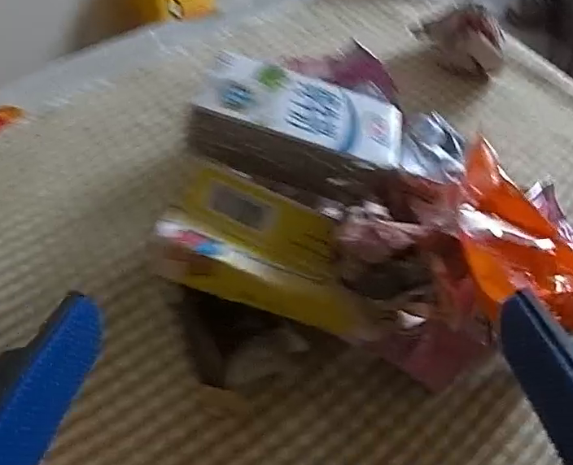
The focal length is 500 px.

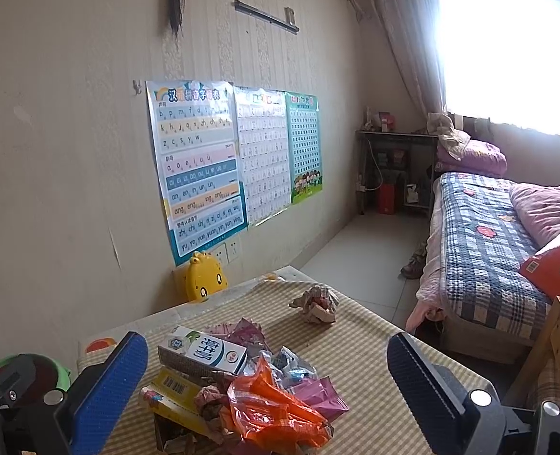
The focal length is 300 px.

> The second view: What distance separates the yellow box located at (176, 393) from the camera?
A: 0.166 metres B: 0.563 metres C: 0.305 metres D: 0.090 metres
C
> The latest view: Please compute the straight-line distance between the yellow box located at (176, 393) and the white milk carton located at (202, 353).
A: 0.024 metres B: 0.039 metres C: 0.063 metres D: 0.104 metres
C
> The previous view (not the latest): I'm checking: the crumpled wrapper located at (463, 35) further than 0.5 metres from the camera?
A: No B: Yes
A
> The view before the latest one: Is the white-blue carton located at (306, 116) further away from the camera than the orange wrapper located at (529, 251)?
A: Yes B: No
A
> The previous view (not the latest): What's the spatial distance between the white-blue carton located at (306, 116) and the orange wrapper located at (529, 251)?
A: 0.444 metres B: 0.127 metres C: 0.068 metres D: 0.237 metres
B
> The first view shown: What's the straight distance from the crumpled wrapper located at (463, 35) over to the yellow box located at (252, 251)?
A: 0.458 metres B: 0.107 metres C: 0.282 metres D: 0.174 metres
C
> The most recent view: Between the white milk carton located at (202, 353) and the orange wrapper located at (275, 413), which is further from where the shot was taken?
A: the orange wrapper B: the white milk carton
B
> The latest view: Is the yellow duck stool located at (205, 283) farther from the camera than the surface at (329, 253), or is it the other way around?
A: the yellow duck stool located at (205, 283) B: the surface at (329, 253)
B
